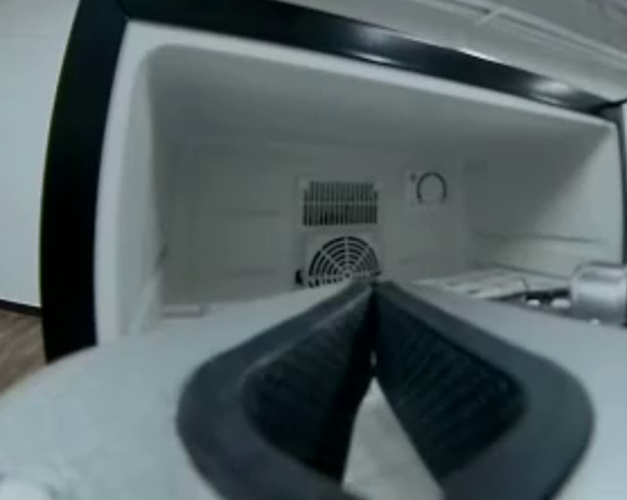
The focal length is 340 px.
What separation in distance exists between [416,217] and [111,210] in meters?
0.351

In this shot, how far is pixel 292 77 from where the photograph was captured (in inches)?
5.77

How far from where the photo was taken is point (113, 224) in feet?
0.396

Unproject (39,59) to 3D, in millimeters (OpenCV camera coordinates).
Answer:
(-2210, -1259, 2021)

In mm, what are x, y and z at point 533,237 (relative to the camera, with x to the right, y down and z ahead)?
(237, 0, 337)

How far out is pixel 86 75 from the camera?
0.343ft

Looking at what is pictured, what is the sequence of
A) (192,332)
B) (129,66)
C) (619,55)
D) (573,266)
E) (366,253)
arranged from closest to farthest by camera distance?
1. (192,332)
2. (129,66)
3. (573,266)
4. (366,253)
5. (619,55)

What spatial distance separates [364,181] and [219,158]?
0.523 feet

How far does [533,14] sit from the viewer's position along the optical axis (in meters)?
2.438

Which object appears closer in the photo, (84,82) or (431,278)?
(84,82)

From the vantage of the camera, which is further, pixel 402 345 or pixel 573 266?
pixel 573 266

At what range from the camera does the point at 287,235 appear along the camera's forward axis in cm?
35.6

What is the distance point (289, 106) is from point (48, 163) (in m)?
0.135

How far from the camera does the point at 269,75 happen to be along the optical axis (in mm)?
144

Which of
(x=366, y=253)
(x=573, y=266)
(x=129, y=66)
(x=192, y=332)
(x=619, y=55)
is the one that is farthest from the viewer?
(x=619, y=55)

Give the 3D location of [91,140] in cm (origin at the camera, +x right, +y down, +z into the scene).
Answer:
(-8.2, -3.4, 11.1)

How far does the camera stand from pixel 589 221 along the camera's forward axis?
27.3cm

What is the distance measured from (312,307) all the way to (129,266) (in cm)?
9.0

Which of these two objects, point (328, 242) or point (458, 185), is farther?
point (458, 185)

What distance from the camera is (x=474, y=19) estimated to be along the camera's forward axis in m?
2.428

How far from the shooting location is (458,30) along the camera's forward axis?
2630 millimetres

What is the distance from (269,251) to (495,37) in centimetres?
372.9

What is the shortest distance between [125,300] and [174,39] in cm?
10.8
